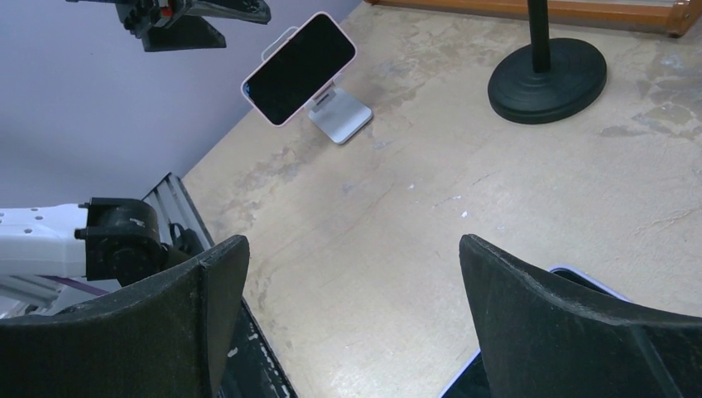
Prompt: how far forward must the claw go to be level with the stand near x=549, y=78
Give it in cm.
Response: ~24.1 centimetres

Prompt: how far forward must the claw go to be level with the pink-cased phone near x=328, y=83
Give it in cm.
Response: ~33.2 centimetres

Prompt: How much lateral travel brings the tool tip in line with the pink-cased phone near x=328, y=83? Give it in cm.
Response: 3.7 centimetres left

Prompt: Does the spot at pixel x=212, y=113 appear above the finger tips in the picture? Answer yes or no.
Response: yes

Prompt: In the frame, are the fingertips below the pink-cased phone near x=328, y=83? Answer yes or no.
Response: yes

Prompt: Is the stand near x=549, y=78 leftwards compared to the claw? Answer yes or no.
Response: no

